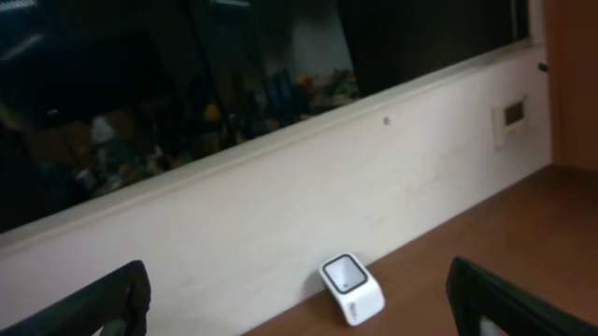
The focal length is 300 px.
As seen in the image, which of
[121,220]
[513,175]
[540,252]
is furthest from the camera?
[513,175]

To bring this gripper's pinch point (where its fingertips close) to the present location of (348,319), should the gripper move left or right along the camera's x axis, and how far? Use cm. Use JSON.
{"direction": "right", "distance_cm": 9.7}

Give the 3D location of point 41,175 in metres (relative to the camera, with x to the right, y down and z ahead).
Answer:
(-0.419, 0.010, 0.485)

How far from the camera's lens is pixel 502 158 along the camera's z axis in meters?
0.88

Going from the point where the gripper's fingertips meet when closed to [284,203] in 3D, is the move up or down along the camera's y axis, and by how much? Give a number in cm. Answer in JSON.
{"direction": "down", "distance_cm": 3.9}

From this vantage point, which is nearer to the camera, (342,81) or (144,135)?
(144,135)

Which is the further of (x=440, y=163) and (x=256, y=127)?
(x=440, y=163)

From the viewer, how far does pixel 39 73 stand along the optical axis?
0.46 metres

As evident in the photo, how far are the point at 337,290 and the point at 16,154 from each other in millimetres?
602

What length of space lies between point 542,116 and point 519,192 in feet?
0.82

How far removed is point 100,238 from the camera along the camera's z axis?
0.53m

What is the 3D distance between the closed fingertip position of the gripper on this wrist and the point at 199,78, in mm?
522

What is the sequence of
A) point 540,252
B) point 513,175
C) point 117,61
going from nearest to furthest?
point 117,61, point 540,252, point 513,175

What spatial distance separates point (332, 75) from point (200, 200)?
14.58 inches

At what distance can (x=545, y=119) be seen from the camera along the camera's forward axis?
91.2cm

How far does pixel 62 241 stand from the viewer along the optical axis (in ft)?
1.69

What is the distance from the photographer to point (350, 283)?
2.043 feet

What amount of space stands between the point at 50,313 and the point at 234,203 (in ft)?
1.82

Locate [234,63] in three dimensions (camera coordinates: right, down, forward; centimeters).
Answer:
(-12.3, -19.7, 56.1)

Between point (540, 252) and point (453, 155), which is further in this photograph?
point (453, 155)

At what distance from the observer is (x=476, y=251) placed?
0.70m

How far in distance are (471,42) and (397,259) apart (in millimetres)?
578

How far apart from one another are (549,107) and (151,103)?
3.567ft

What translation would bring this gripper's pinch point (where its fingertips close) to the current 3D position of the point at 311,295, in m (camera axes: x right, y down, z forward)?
(0.028, 0.268, 0.626)

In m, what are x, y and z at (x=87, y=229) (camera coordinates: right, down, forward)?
(-0.372, 0.105, 0.525)

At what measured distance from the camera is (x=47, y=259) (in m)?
0.51

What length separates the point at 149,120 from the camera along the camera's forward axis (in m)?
0.53
